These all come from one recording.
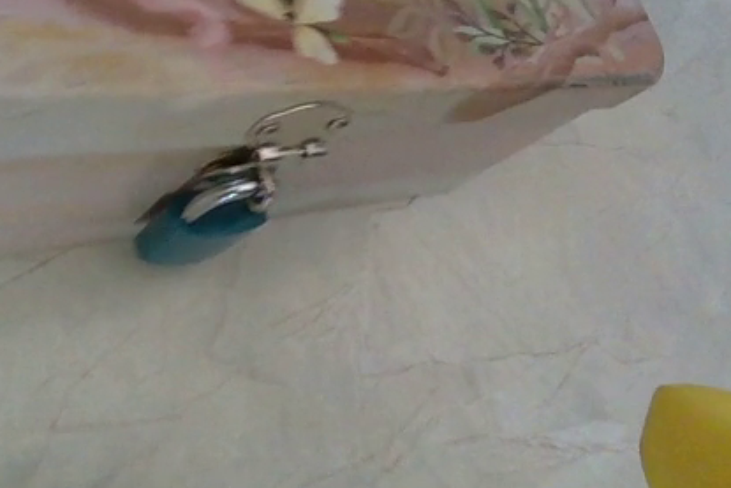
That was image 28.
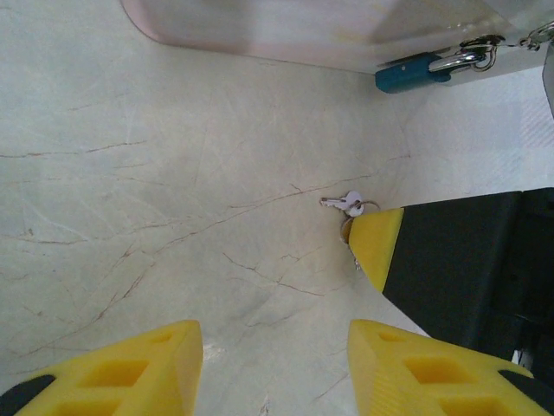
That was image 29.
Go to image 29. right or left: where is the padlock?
Right.
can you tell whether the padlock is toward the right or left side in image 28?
Left.
